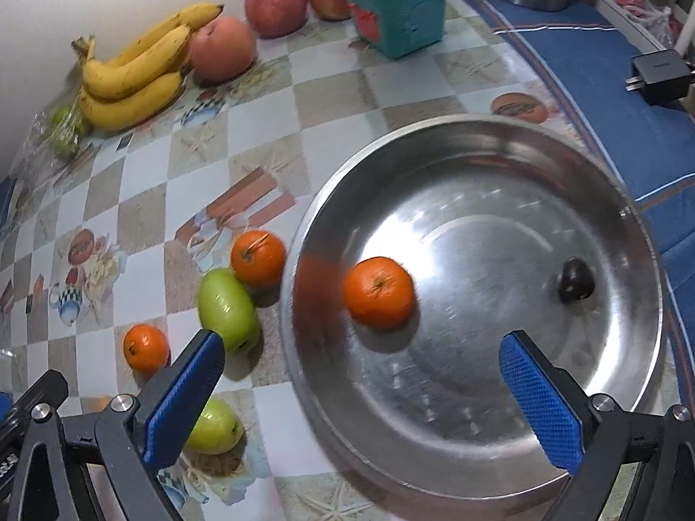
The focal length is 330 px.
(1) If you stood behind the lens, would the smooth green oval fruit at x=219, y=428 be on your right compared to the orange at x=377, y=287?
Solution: no
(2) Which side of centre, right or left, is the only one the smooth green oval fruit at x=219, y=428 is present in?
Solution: left
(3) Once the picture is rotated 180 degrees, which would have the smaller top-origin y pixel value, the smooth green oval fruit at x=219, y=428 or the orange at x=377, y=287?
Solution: the smooth green oval fruit
